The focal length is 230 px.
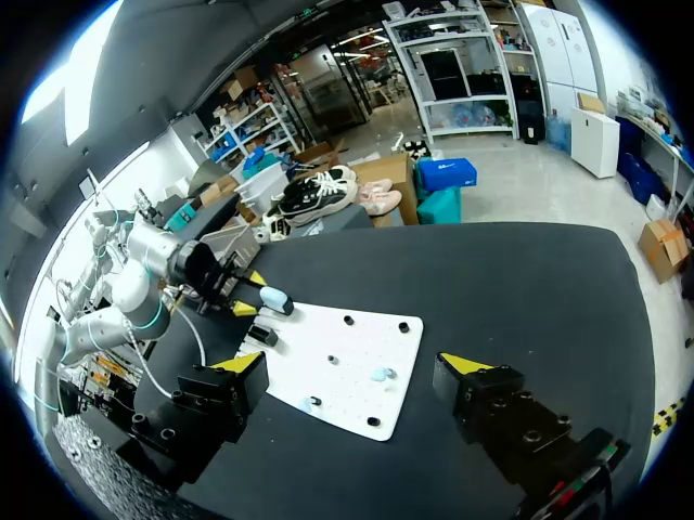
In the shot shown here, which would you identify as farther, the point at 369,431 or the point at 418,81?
the point at 418,81

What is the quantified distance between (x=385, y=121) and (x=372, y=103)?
3.958 ft

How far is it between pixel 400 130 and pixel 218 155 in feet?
11.59

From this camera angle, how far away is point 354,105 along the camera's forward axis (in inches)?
155.04

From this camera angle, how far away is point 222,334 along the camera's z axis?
0.42 meters

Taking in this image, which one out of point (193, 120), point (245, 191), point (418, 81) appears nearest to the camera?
point (245, 191)

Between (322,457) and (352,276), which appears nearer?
(322,457)

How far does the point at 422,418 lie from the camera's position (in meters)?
0.20

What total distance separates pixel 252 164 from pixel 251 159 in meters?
0.06

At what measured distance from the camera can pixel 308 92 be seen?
116.31 inches

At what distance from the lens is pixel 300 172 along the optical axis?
2.55 metres

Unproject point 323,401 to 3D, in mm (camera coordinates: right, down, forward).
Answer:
(-35, 160, 250)

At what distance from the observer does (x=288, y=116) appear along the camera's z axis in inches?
108.79

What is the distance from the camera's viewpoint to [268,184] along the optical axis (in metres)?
1.71

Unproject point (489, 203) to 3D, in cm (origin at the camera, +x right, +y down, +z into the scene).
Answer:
(102.0, -51.1, 141.9)

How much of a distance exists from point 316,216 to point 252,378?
2.551 feet

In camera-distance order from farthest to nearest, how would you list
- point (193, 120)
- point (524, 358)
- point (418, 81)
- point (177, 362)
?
point (193, 120)
point (418, 81)
point (177, 362)
point (524, 358)

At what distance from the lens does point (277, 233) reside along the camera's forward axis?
95.1 centimetres

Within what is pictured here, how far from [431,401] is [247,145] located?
4465 millimetres

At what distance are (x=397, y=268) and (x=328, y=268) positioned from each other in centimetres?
13.6

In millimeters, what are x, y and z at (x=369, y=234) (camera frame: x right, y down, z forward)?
(34, -74, 446)

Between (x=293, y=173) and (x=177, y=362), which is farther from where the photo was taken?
(x=293, y=173)

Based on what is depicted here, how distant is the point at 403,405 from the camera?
0.22 meters
